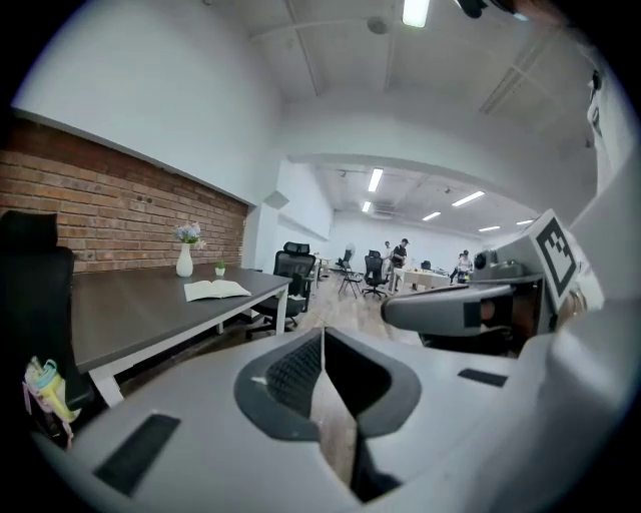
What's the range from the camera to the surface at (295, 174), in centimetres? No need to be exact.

254

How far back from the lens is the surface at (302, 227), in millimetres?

3511

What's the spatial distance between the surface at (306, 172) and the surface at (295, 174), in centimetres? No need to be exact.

62

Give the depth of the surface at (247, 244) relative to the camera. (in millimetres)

1681

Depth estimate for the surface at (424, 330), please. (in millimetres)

89

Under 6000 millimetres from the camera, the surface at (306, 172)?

yes

